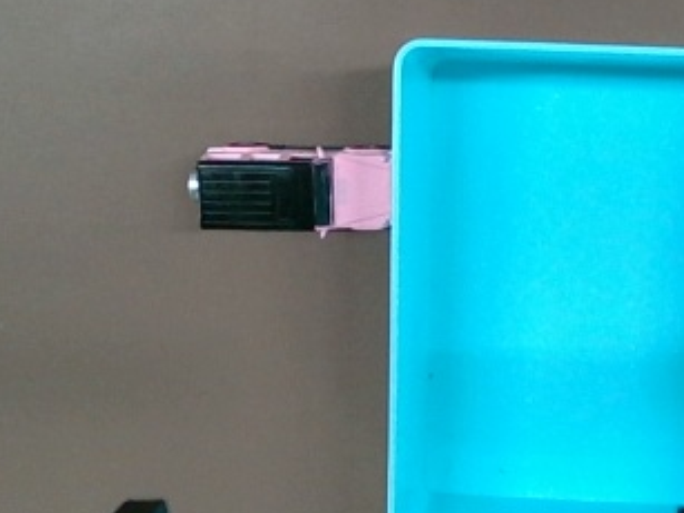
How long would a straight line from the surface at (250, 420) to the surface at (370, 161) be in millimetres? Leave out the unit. 208
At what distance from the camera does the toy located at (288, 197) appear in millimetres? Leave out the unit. 534
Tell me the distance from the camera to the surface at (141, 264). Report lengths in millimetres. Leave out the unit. 613
